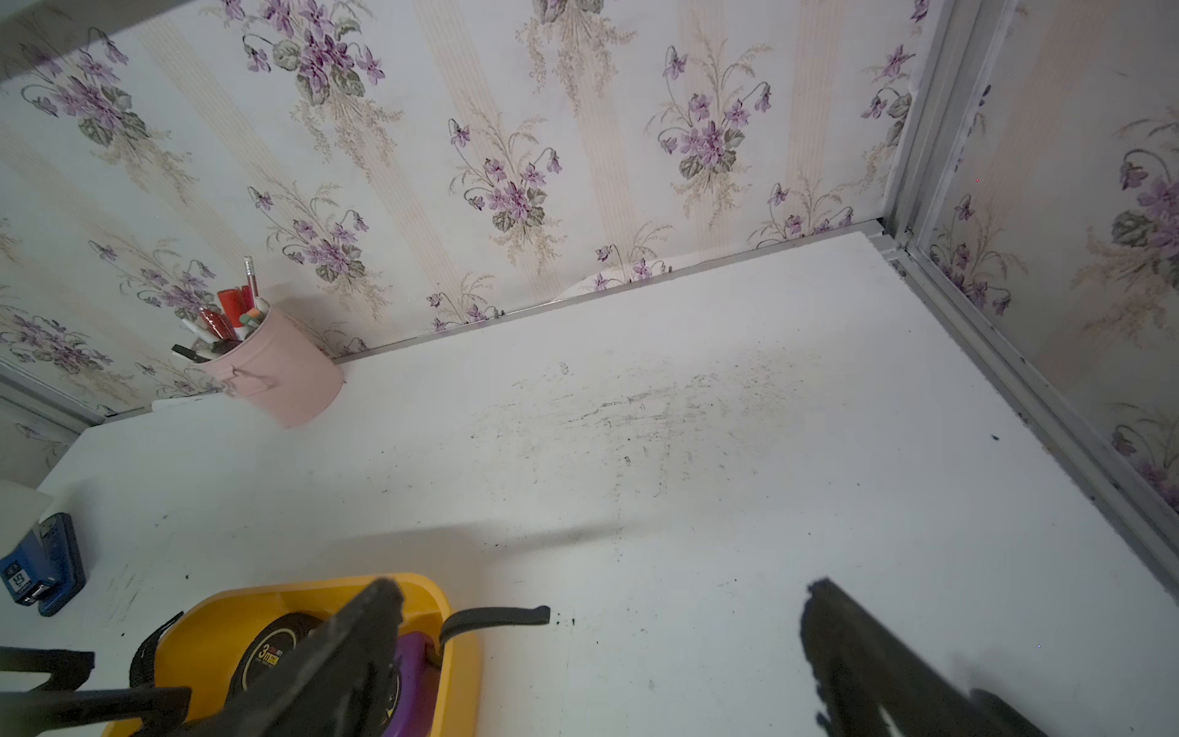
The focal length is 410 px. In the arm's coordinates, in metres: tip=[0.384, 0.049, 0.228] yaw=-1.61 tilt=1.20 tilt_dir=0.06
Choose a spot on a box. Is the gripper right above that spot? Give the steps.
Box: pixel (210, 632)
Where the gripper would land: (682, 700)
Error right in the picture: about -0.363 m
Error up in the picture: about 0.041 m
Picture right, in the arm's axes = (cos(yaw), sin(yaw)) = (cos(-1.61), sin(-1.61)) = (-0.039, -0.999)
Picture up, in the arm's axes = (-sin(yaw), cos(yaw)) = (0.999, -0.039)
Move = error right * picture right + error up * picture up = -0.363 * (-0.039, -0.999) + 0.041 * (0.999, -0.039) = (0.055, 0.361) m
Goal = tip + move = (0.384, 0.049) + (0.055, 0.361) = (0.439, 0.410) m
Distance to move = sqrt(0.055^2 + 0.361^2) = 0.365 m
Lined up (within 0.02 m)? 0.365 >= 0.02, so no
